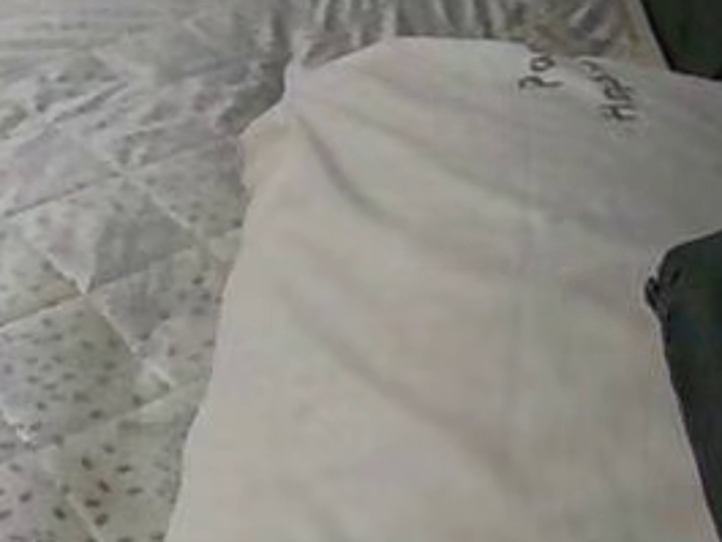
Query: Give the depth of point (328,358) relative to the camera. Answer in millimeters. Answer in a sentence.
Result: The z-distance from the camera to point (328,358) is 449 mm.
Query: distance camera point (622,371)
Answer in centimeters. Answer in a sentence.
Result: Point (622,371) is at a depth of 46 cm.
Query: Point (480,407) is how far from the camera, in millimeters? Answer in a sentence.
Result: From the lens, point (480,407) is about 436 mm away.
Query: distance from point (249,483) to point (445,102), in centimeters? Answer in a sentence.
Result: The actual distance between point (249,483) and point (445,102) is close to 28 cm.
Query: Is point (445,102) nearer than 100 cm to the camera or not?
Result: Yep.
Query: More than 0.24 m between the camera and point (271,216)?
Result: Yep.
